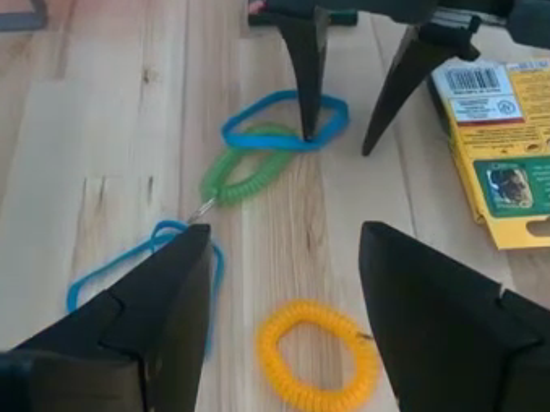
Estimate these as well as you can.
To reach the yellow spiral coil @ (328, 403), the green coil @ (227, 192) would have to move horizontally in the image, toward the right.
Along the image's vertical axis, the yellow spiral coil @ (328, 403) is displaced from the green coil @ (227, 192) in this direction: down.
